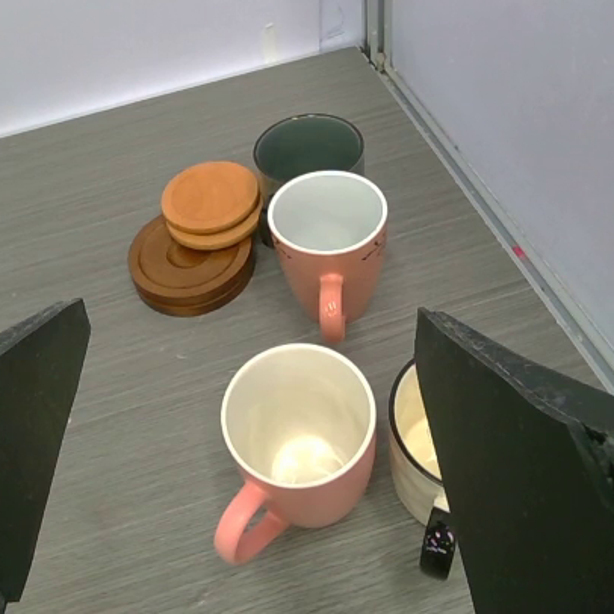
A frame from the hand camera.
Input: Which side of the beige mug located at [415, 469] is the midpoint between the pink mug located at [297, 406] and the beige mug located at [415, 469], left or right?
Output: left
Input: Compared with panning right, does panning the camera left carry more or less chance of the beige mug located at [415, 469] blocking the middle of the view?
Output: less
